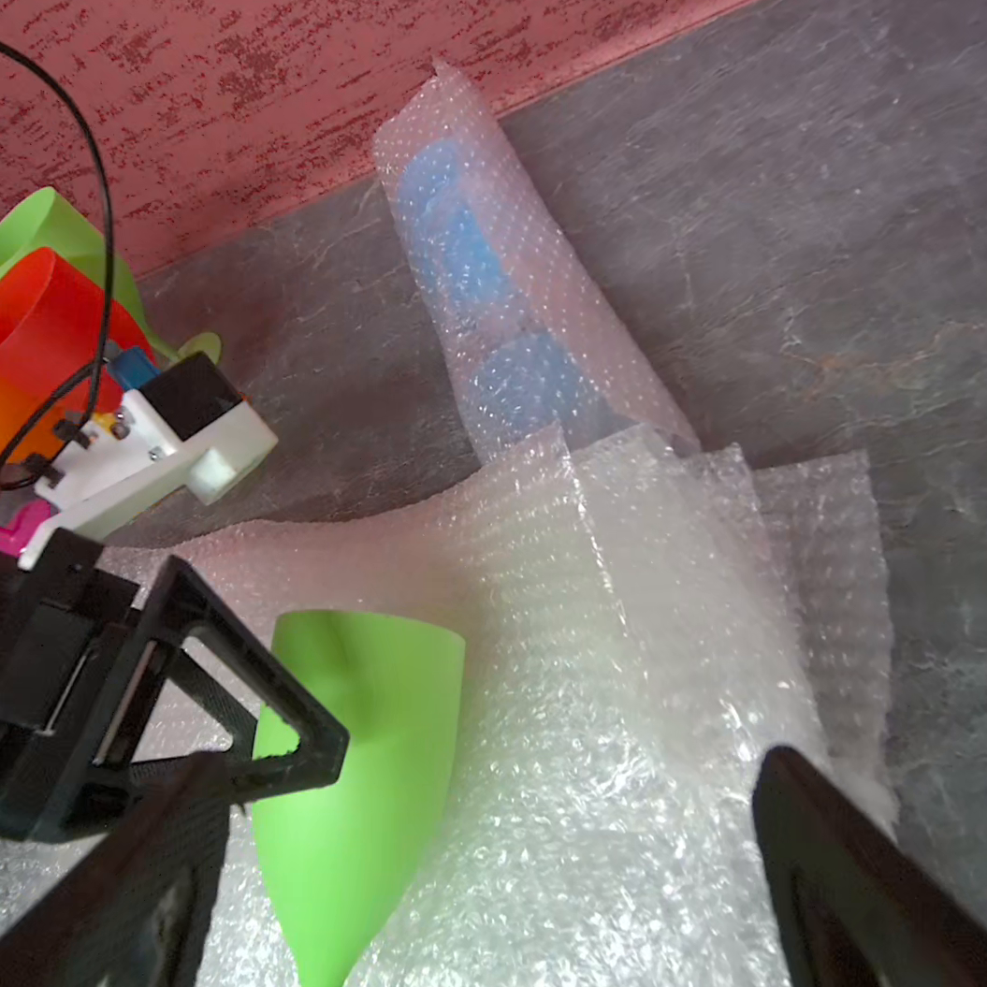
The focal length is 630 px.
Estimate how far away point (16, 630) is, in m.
0.158
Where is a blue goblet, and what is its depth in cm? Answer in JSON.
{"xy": [457, 254], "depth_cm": 34.1}
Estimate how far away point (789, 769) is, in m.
0.089
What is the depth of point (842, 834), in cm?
7.7
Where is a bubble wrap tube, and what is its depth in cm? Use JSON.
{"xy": [586, 341], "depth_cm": 28.4}
